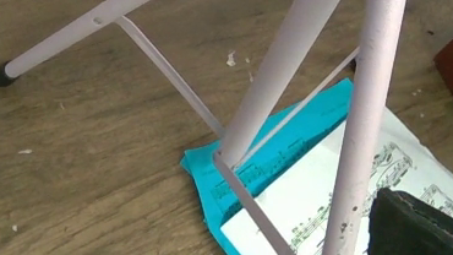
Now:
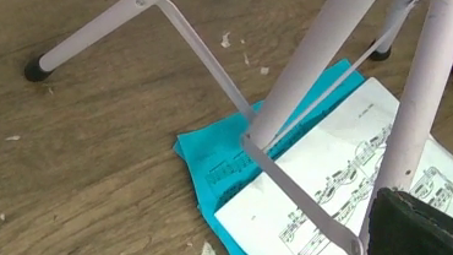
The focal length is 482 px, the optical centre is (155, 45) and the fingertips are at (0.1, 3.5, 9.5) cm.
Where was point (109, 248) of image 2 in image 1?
out of view
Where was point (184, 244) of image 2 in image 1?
out of view
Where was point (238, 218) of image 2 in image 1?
[242, 233]
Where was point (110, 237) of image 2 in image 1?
[119, 249]
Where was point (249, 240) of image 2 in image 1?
out of view
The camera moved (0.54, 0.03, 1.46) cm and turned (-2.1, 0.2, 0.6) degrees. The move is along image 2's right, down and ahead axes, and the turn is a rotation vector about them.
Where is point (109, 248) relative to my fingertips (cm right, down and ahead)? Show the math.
Same point in image 1: out of view, so can't triangulate
Estimated depth ≈ 32.7 cm
Right of the camera = (x − centre x) × depth ÷ focal length = (109 − 155) × 32.7 ÷ 482 = -3.1 cm
Down from the camera = (y − centre y) × depth ÷ focal length = (248 − 45) × 32.7 ÷ 482 = 13.8 cm
Offset = (right, down, depth) − fingertips = (-3.1, 13.8, 32.7) − (0.1, 3.5, 9.5) = (-3.2, 10.3, 23.2) cm
Would the fingertips close on that exact spot? no
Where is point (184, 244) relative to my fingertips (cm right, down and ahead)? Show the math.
Same point in image 1: out of view, so can't triangulate
Estimated depth ≈ 33.6 cm
Right of the camera = (x − centre x) × depth ÷ focal length = (184 − 155) × 33.6 ÷ 482 = 2.0 cm
Down from the camera = (y − centre y) × depth ÷ focal length = (244 − 45) × 33.6 ÷ 482 = 13.9 cm
Offset = (right, down, depth) − fingertips = (2.0, 13.9, 33.6) − (0.1, 3.5, 9.5) = (1.9, 10.4, 24.1) cm
Would the fingertips close on that exact spot? no
